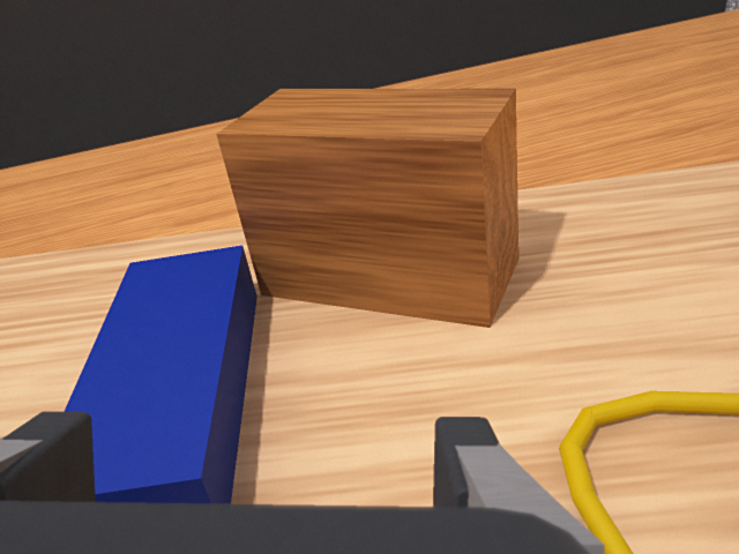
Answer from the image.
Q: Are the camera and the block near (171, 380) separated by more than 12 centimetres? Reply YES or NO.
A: YES
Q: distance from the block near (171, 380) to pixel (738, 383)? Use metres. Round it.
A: 0.16 metres
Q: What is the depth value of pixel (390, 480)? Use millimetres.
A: 182 millimetres
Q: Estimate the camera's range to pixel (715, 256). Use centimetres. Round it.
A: 25 centimetres
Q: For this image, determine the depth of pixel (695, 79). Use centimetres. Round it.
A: 40 centimetres
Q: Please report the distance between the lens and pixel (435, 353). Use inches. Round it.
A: 9 inches
